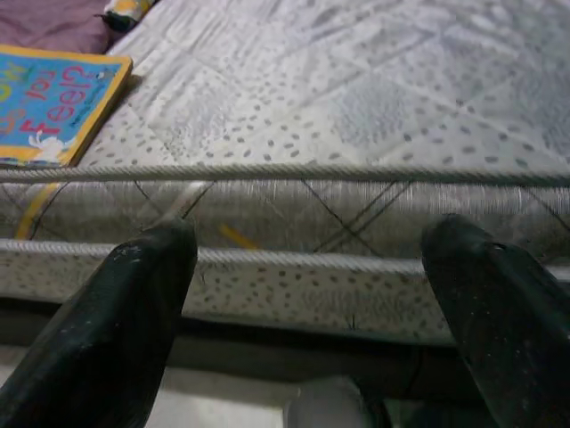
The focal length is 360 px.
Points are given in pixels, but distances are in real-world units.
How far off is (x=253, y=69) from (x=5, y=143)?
0.251 metres

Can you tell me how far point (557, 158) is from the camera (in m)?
0.237

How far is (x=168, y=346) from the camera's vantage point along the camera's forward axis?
8.0 centimetres

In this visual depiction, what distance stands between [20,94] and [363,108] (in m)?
0.353

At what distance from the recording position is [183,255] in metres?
0.089

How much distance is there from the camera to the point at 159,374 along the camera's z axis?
76mm

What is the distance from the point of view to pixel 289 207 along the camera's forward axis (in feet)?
0.880

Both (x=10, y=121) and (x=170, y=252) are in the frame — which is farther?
(x=10, y=121)

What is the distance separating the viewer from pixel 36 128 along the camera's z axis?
0.348 meters

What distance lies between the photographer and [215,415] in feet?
1.748

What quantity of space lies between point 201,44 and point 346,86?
22.9 cm

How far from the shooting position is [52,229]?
332 mm

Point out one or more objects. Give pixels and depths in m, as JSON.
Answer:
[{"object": "distant colourful book", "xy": [44, 102], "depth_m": 0.368}]

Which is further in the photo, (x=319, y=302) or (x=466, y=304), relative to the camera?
(x=319, y=302)

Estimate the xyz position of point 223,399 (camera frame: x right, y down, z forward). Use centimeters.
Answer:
(-9.6, 27.9, 54.4)

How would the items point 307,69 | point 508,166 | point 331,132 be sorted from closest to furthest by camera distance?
point 508,166 < point 331,132 < point 307,69

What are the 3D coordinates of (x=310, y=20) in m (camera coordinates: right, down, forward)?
(0.029, -0.242, 0.445)

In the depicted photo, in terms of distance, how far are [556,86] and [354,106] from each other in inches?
6.24
